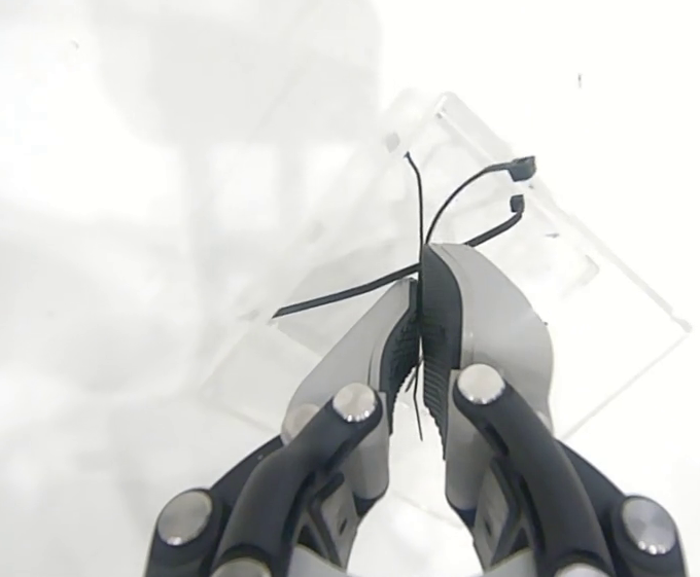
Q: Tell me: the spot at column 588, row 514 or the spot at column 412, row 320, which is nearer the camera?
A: the spot at column 588, row 514
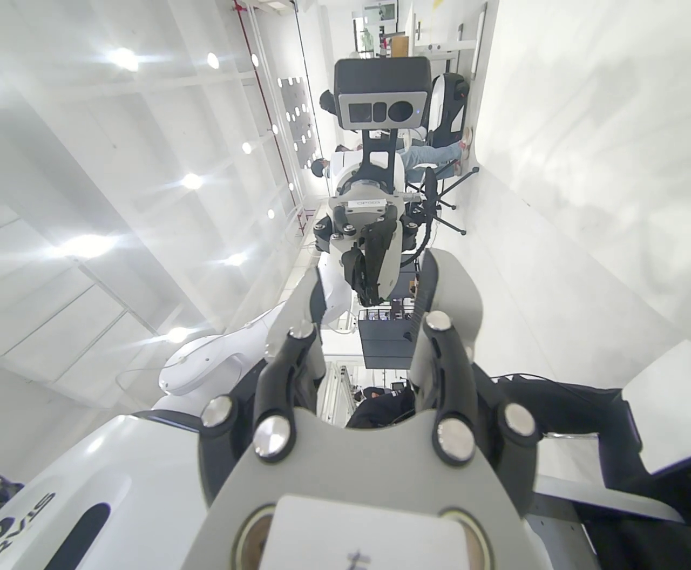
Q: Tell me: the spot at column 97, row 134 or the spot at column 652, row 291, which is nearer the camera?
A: the spot at column 652, row 291
